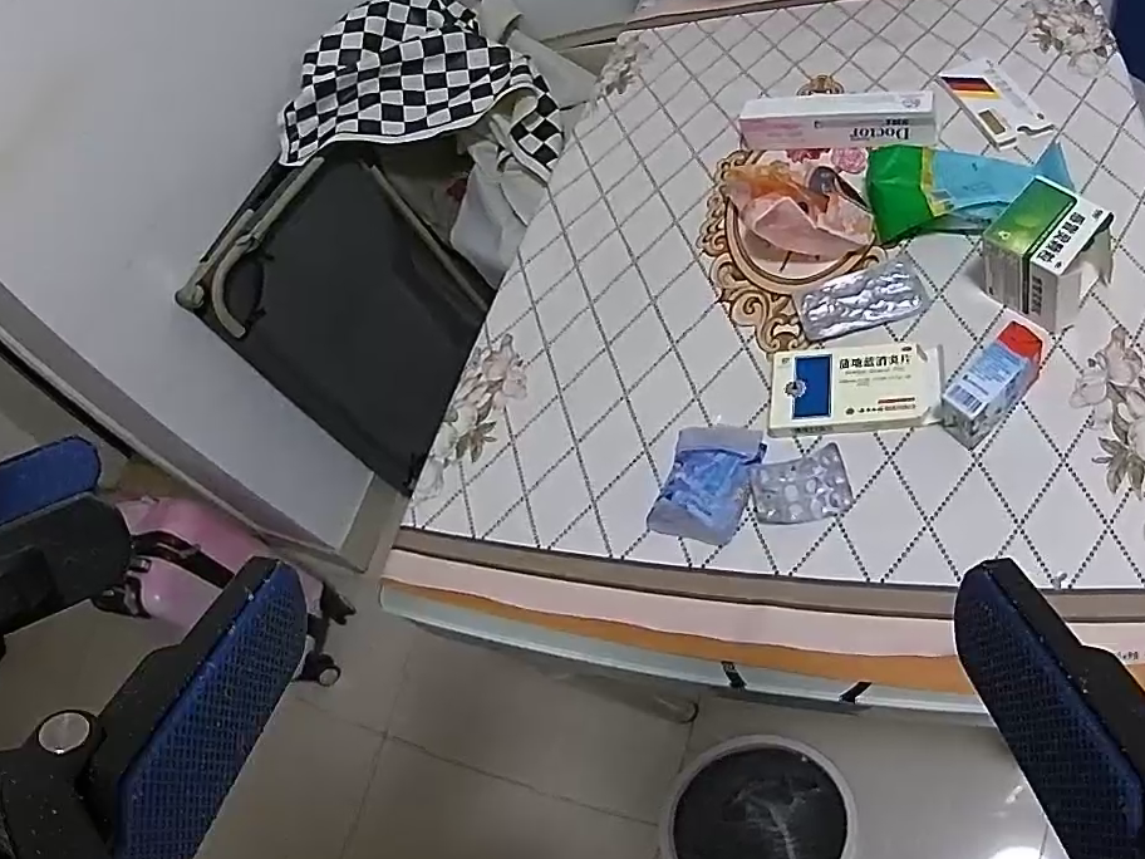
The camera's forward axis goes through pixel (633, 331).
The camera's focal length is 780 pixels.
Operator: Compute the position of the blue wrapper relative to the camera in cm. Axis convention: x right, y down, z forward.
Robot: (5.5, 10.2, 56.7)
